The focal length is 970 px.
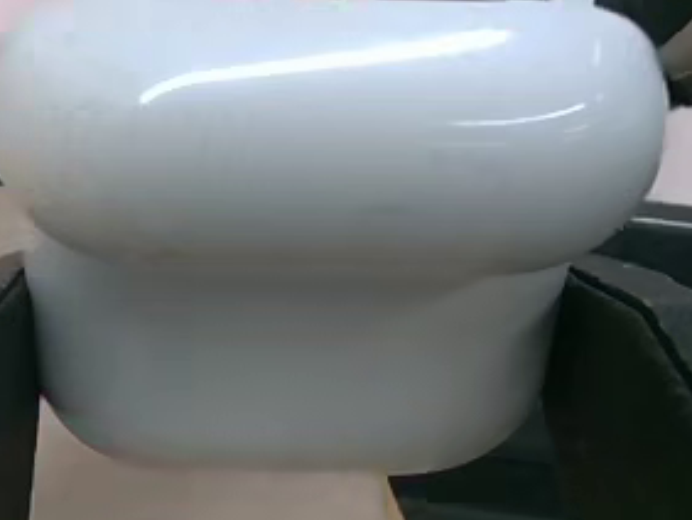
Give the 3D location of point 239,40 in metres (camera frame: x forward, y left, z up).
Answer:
(0.074, 0.008, 0.017)

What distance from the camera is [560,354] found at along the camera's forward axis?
0.098 metres

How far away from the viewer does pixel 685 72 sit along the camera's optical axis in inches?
14.23

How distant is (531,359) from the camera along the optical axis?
95 millimetres

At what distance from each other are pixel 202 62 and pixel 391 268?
0.87 inches

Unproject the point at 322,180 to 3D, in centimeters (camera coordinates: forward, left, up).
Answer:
(7.2, 0.2, 0.6)

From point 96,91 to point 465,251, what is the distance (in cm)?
3.1

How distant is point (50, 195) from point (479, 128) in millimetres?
33

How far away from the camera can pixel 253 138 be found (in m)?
0.071

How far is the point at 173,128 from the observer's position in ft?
0.229

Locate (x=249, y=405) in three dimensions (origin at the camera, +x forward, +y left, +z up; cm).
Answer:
(9.2, 0.9, -1.4)

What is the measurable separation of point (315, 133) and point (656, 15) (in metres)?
0.310

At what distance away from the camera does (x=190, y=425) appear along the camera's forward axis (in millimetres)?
92

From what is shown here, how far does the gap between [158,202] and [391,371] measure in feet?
0.101

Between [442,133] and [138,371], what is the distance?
36mm

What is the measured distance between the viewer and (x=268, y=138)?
2.79 inches

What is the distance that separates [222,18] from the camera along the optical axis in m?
0.076

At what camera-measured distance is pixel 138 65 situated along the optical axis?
71 mm
